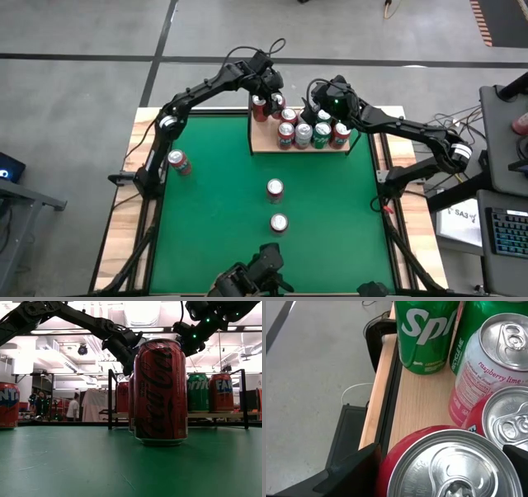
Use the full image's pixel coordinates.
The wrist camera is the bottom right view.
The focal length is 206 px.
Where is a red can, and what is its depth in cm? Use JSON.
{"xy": [450, 481], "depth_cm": 7.8}
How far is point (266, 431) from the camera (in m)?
1.14
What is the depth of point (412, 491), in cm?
7.8
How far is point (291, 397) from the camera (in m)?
1.22
